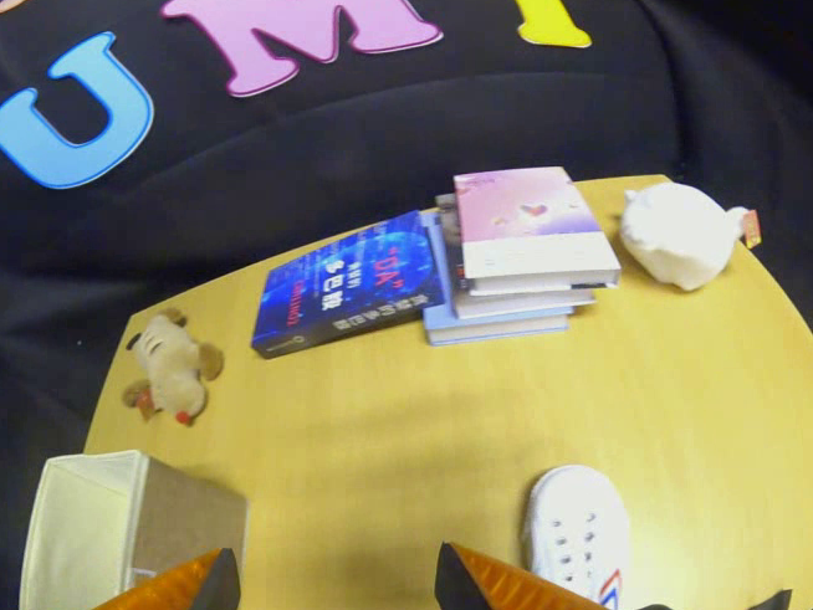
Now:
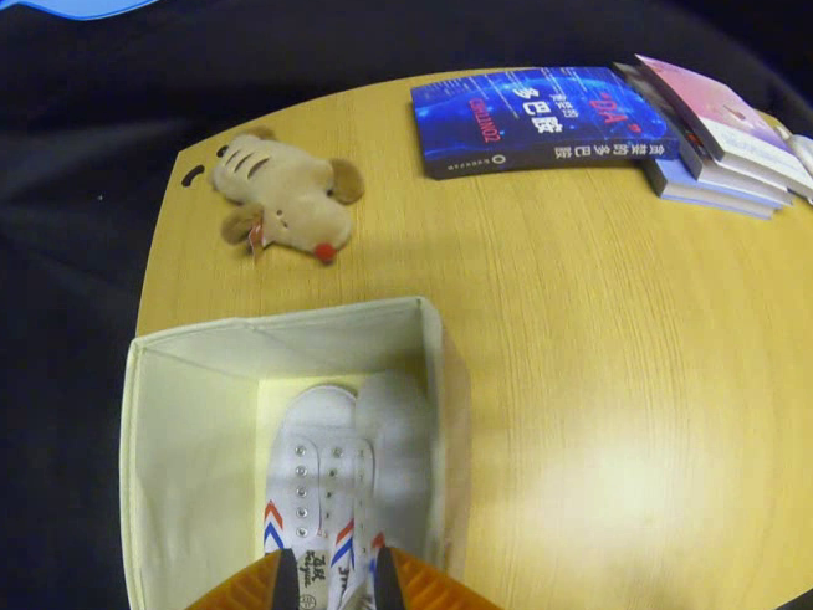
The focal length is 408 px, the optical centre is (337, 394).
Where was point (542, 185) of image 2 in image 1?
[334, 355]
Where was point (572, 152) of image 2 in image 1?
[349, 322]
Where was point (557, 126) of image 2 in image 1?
[338, 300]
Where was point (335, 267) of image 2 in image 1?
[193, 428]
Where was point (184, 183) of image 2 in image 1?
[128, 346]
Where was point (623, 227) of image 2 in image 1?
[387, 382]
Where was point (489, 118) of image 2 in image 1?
[298, 301]
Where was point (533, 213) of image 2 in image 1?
[320, 381]
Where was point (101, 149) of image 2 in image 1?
[79, 303]
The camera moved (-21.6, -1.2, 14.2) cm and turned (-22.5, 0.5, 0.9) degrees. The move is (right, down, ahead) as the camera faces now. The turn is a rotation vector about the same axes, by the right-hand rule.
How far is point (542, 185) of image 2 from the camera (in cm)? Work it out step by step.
Same point in image 1: (334, 355)
Lens distortion: too large to triangulate
Depth by eye ~ 31.9 cm
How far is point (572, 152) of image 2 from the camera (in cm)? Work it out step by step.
Same point in image 1: (349, 322)
Lens distortion: too large to triangulate
Depth by eye ~ 27.1 cm
